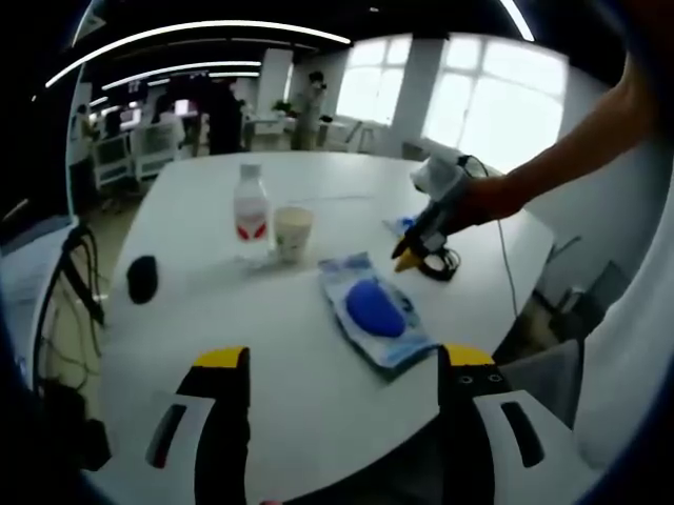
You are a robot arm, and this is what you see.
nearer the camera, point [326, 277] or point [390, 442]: point [390, 442]
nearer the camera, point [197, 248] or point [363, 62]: point [197, 248]
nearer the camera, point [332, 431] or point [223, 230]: point [332, 431]
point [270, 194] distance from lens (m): 0.599
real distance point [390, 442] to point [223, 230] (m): 0.468
